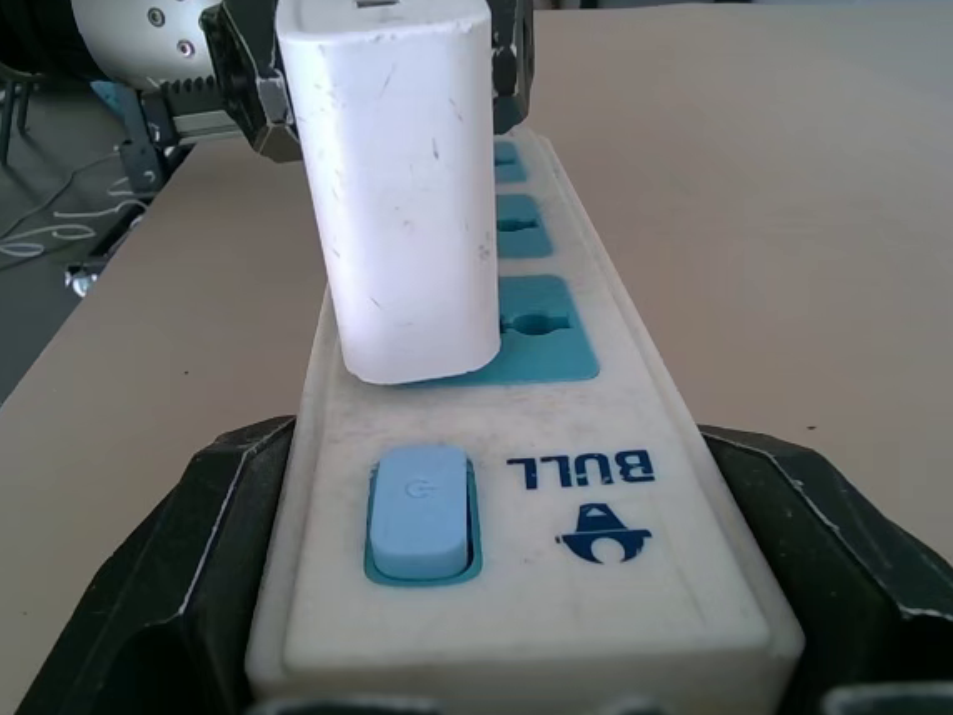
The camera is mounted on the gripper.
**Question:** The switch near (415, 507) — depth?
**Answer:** ~0.072 m.

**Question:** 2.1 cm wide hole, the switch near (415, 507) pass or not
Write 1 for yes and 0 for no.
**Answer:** 1

